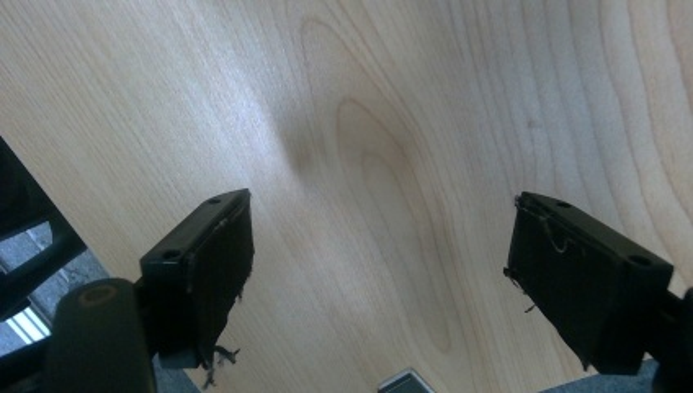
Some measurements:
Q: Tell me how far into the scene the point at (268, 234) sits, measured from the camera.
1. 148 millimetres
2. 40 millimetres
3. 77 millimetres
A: 1. 148 millimetres
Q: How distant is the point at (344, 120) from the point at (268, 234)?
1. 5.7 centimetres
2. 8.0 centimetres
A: 1. 5.7 centimetres
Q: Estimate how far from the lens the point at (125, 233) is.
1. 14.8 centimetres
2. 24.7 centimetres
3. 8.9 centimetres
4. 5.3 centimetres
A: 1. 14.8 centimetres
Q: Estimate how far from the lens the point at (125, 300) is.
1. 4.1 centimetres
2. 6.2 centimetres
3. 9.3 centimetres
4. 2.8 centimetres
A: 2. 6.2 centimetres
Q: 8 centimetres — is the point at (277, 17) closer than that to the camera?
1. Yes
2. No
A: 2. No
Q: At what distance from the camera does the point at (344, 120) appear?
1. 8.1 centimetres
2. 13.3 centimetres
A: 2. 13.3 centimetres
